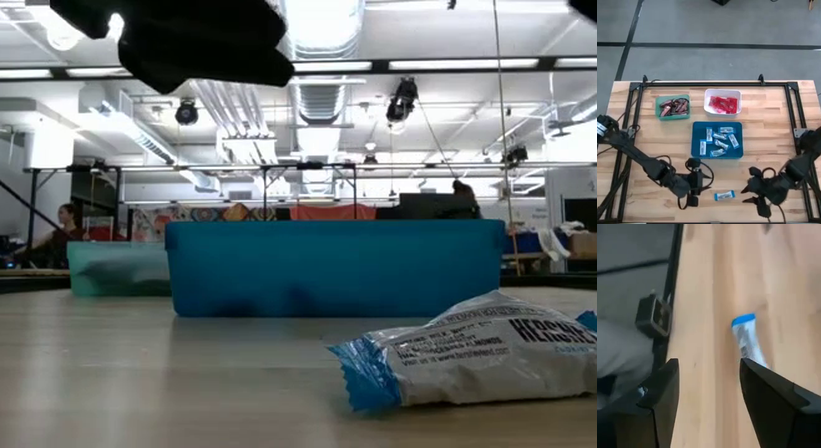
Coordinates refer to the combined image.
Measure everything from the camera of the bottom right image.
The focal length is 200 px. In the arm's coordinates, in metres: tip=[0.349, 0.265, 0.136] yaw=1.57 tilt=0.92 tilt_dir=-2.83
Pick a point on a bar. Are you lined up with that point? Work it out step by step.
Bar: pixel (747, 339)
Where the gripper would land if lowered straight down: (751, 408)
Gap right in the image ≈ 0.007 m
Gap up in the image ≈ 0.076 m
Image right, in the arm's axes = (cos(yaw), sin(yaw)) = (cos(1.57), sin(1.57)) = (0.001, 1.000)
Image up, in the arm's axes = (-sin(yaw), cos(yaw)) = (-1.000, 0.001)
Move = gap right * image right + gap up * image up = 0.007 * (0.001, 1.000) + 0.076 * (-1.000, 0.001) = (-0.076, 0.007) m
New position = tip + move = (0.349, 0.265) + (-0.076, 0.007) = (0.273, 0.272) m
Distance to move = sqrt((-0.076)^2 + 0.007^2) = 0.076 m
Lined up (within 0.02 m)? 0.076 >= 0.02, so no
